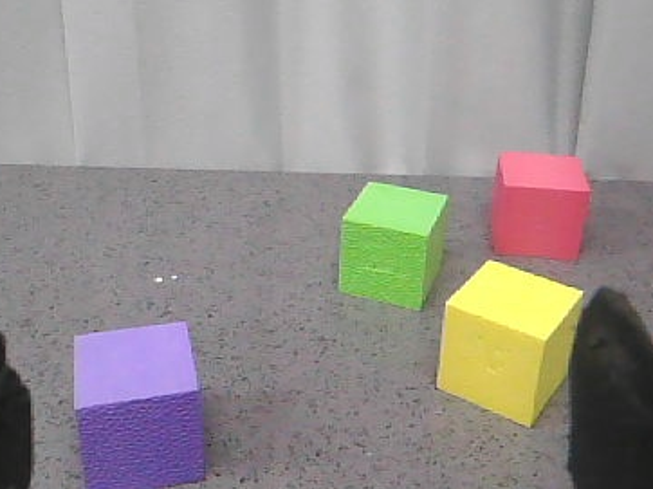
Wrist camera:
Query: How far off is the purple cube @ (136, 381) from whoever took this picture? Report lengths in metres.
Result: It's 0.442 metres away.
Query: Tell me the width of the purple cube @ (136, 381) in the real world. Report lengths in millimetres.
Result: Close to 60 millimetres.
